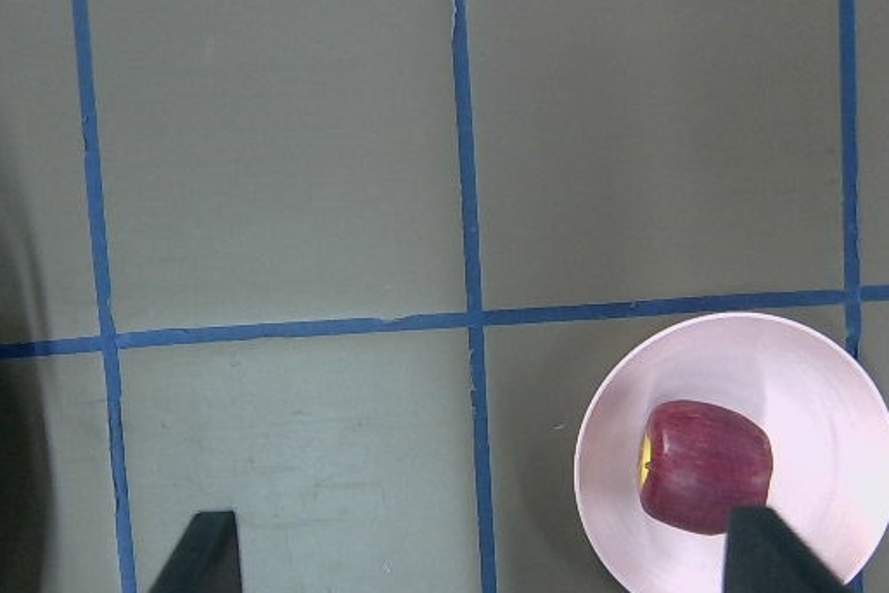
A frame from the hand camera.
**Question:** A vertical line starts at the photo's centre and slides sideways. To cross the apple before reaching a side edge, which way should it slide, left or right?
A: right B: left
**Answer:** A

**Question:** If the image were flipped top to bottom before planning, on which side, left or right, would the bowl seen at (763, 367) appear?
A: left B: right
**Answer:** B

